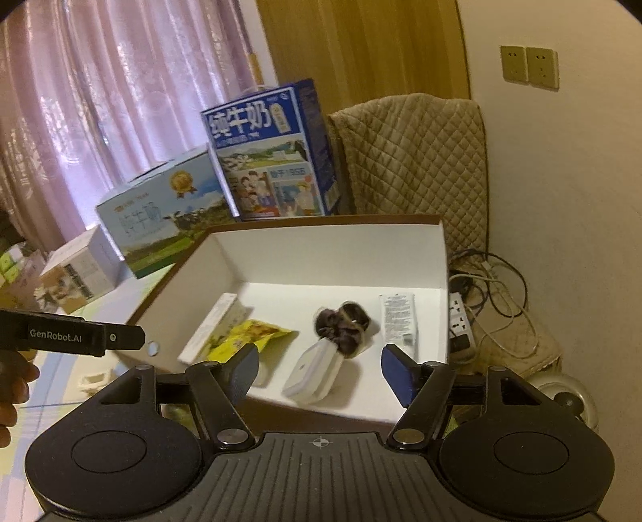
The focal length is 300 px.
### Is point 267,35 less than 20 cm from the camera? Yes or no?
no

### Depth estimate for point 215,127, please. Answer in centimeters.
about 53.0 cm

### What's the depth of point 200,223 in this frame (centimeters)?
about 58.9 cm

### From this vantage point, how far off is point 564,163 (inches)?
about 17.0 in

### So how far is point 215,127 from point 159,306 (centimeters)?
about 38.9 cm

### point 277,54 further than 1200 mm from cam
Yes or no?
no

